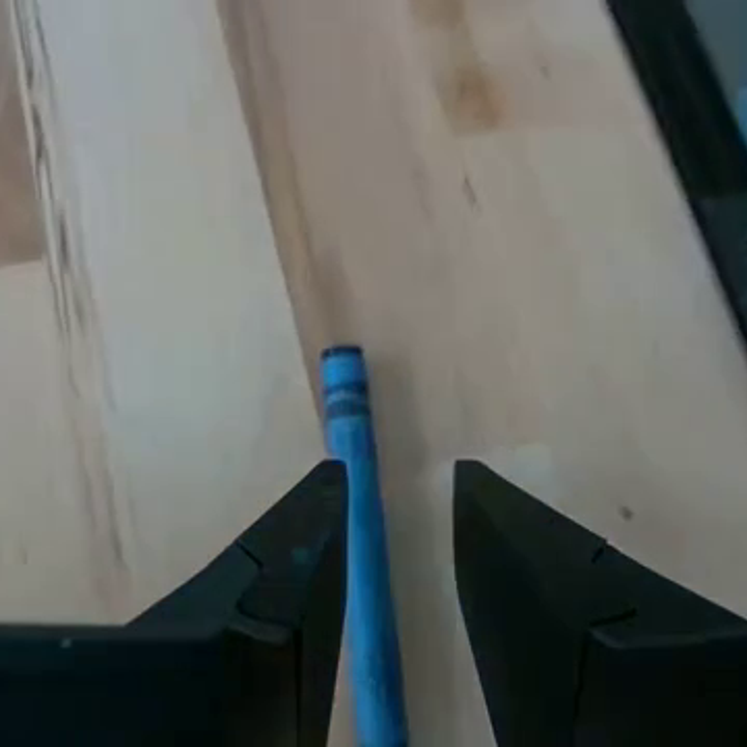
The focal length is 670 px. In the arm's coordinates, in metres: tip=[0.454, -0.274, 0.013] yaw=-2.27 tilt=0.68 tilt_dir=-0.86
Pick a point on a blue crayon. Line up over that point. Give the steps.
Blue crayon: at (351, 445)
Where the gripper would land: (389, 509)
Offset right in the image: about -0.008 m
Offset up in the image: about 0.011 m
Image right, in the arm's axes = (cos(yaw), sin(yaw)) = (cos(-2.27), sin(-2.27)) = (-0.644, -0.765)
Image up, in the arm's axes = (-sin(yaw), cos(yaw)) = (0.765, -0.644)
Move = offset right * image right + offset up * image up = -0.008 * (-0.644, -0.765) + 0.011 * (0.765, -0.644) = (0.014, -0.001) m
Target = tip + move = (0.454, -0.274) + (0.014, -0.001) = (0.468, -0.275) m
Distance to move = sqrt(0.014^2 + (-0.001)^2) = 0.014 m
Lined up before the move (within 0.02 m)? 0.014 < 0.02, so yes
